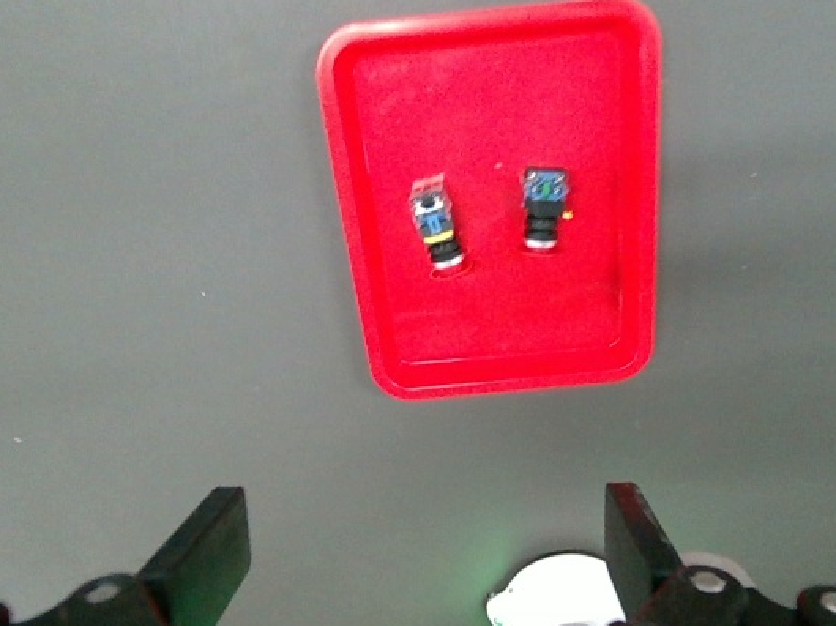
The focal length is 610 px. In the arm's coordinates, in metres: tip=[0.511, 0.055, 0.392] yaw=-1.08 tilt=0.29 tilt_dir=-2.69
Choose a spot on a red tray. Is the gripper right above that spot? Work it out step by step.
Red tray: at (488, 82)
Spot straight below the gripper: (459, 198)
Error right in the image ≈ 0.026 m
Error up in the image ≈ 0.097 m
Image right, in the arm's axes = (cos(yaw), sin(yaw)) = (cos(-1.08), sin(-1.08)) = (0.471, -0.882)
Image up, in the arm's axes = (-sin(yaw), cos(yaw)) = (0.882, 0.471)
Move = error right × image right + error up × image up = 0.026 × (0.471, -0.882) + 0.097 × (0.882, 0.471) = (0.098, 0.023) m
New position = tip + move = (0.511, 0.055) + (0.098, 0.023) = (0.609, 0.078) m
Length of the move = √(0.098² + 0.023²) = 0.101 m
Lined up (within 0.02 m)? 0.101 ≥ 0.02, so no
